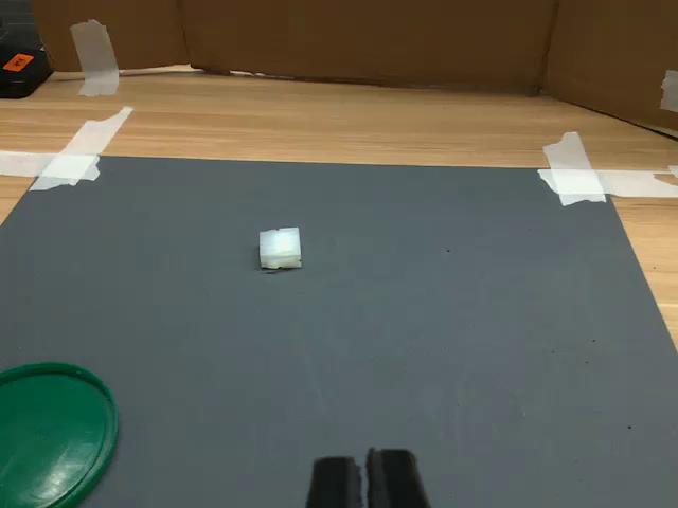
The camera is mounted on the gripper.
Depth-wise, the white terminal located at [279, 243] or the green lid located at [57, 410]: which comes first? the green lid
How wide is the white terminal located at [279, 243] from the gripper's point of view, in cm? 2.4 centimetres
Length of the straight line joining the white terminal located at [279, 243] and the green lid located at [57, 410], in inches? 5.9 inches
